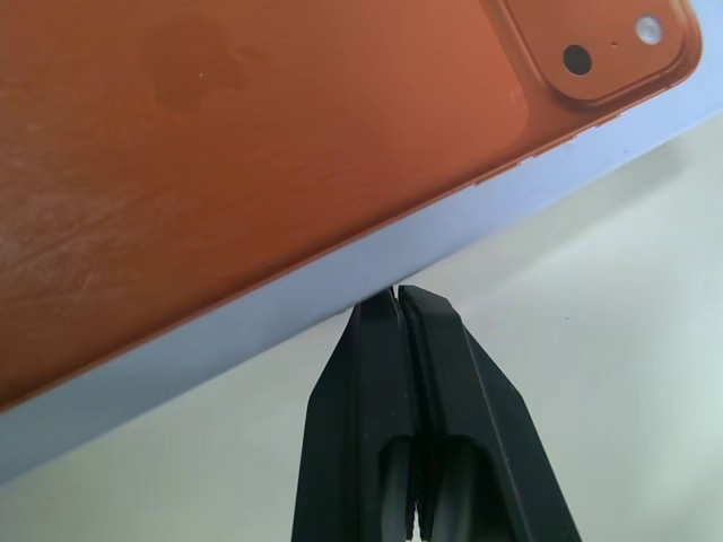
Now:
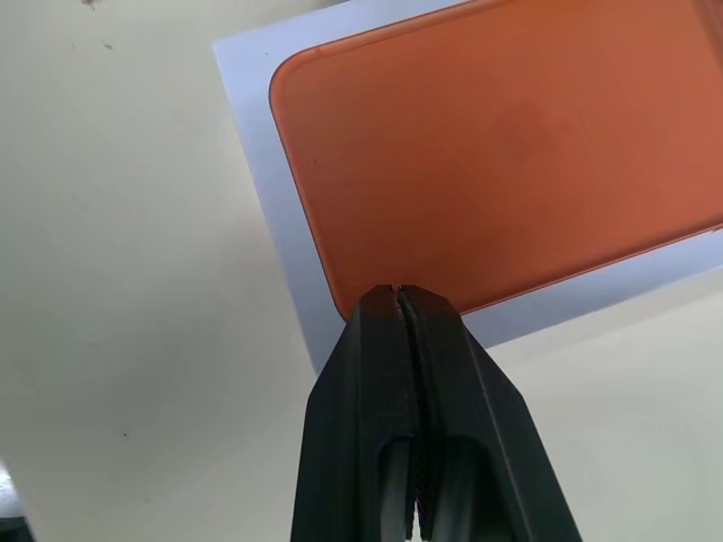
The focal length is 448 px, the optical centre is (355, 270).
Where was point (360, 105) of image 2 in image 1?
out of view
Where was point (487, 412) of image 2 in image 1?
on the gripper
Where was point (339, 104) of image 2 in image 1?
out of view
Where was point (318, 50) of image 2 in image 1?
out of view
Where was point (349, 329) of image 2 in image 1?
on the gripper
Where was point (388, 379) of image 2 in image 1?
on the gripper
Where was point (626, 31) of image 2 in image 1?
out of view
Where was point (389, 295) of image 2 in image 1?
on the gripper
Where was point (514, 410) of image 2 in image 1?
on the gripper
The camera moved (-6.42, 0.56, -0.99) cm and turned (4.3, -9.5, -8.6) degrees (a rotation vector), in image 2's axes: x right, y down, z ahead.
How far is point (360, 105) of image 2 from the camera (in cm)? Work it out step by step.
Same point in image 1: out of view, so can't triangulate
Estimated depth ≈ 11.0 cm
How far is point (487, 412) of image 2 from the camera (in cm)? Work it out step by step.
Same point in image 1: it moves with the camera, so can't triangulate
Estimated depth ≈ 6.1 cm
